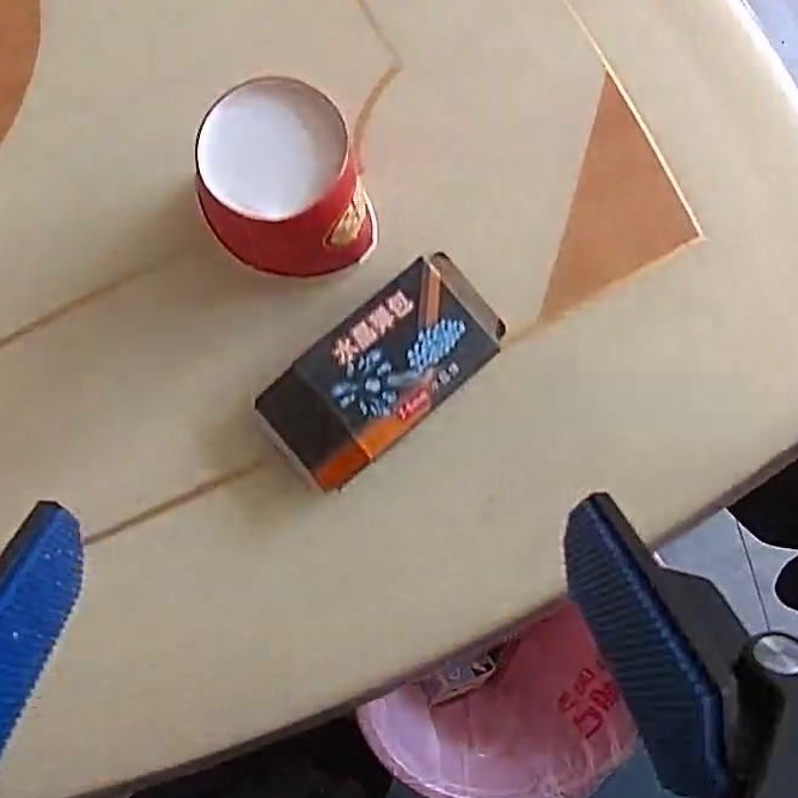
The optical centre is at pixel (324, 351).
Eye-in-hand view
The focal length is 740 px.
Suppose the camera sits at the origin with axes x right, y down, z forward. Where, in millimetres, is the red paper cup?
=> -16, -43, 243
